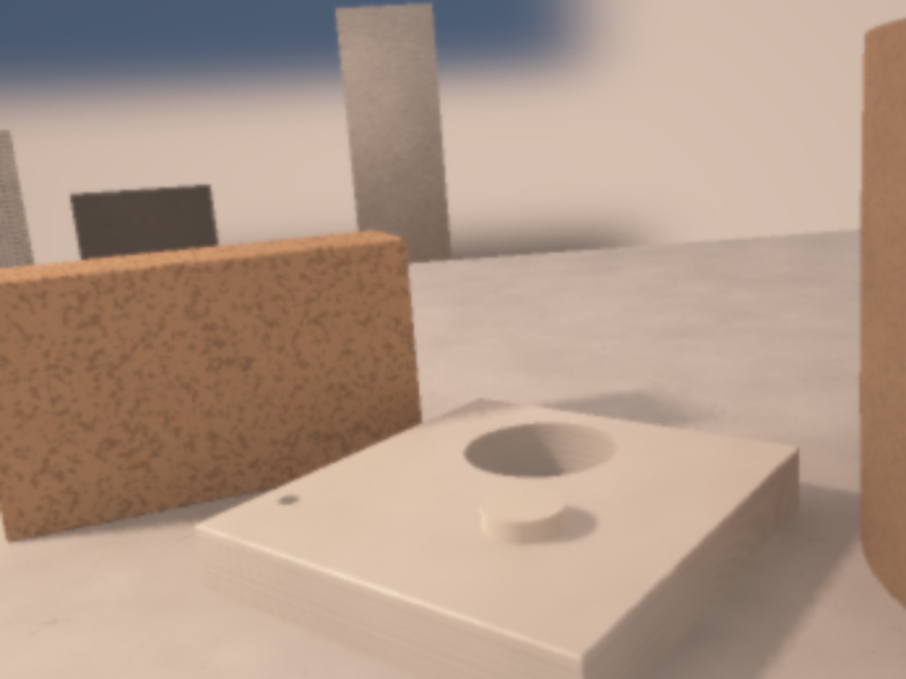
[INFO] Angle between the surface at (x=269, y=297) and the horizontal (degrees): 90°
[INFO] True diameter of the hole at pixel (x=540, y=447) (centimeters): 5.2 centimeters
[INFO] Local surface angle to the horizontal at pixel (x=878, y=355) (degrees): 89°
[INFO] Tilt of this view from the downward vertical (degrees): 77°
